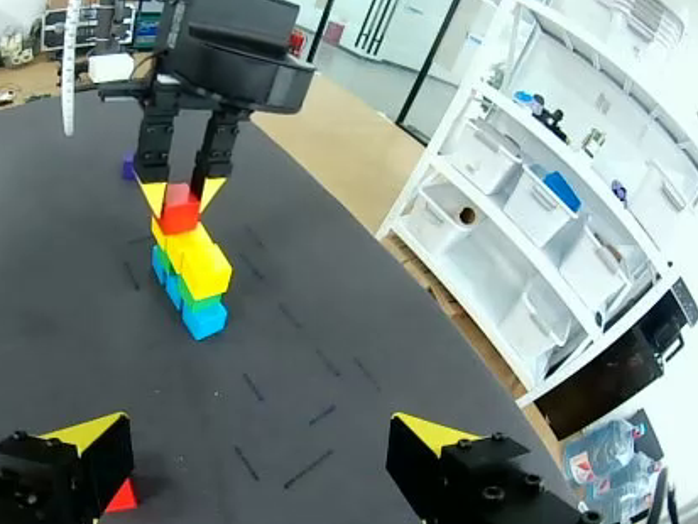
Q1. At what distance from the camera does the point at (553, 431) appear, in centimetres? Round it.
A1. ~153 centimetres

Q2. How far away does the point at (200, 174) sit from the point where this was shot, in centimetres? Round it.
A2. ~26 centimetres

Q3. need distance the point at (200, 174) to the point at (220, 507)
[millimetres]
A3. ~266 millimetres

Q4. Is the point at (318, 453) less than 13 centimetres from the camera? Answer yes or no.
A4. No

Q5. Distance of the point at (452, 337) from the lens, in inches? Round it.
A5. ~19 inches

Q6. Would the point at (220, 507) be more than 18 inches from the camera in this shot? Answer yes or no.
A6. No

